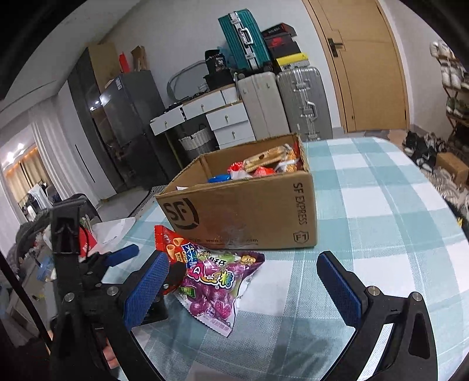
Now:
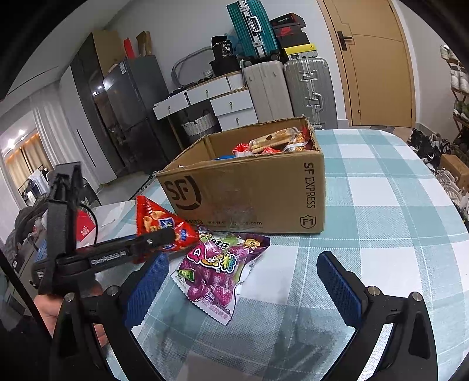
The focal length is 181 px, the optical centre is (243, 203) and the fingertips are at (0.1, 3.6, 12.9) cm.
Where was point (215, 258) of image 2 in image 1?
[213, 275]
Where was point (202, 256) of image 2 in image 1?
[201, 274]
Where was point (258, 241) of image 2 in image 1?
[254, 257]
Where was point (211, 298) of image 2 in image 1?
[212, 312]
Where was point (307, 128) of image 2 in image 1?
[298, 145]
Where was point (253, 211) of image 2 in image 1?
[248, 229]
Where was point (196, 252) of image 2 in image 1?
[196, 270]
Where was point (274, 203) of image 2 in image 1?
[267, 221]
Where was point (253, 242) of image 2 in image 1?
[248, 258]
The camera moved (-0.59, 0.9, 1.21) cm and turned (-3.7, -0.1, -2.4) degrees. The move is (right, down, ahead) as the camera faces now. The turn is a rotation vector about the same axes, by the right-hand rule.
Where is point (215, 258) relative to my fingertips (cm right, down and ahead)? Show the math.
Match in image 1: (213, 275)
Lens distortion: small
Corrected for the turn = (213, 275) rotated by (3.7, 0.1, 2.4) degrees = (211, 260)
Disparity in x = 211 - 215 = -4 px, too small to triangulate
Estimated depth ≈ 18.6 cm
Right of the camera ≈ -3.0 cm
Down from the camera ≈ 5.9 cm
Offset = (right, down, depth) - fingertips = (-3.0, 5.9, 18.6) - (0.1, 3.6, 12.9) = (-3.1, 2.3, 5.7) cm
Between the fingers? no
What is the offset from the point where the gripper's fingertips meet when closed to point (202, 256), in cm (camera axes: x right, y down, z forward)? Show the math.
Match in image 1: (201, 274)
Lens distortion: small
Corrected for the turn = (201, 274) rotated by (3.7, 0.1, 2.4) degrees = (200, 259)
Disparity in y = 259 - 256 = 3 px, too small to triangulate
Estimated depth ≈ 19.1 cm
Right of the camera ≈ -4.5 cm
Down from the camera ≈ 6.0 cm
Offset = (right, down, depth) - fingertips = (-4.5, 6.0, 19.1) - (0.1, 3.6, 12.9) = (-4.6, 2.4, 6.2) cm
Between the fingers? no
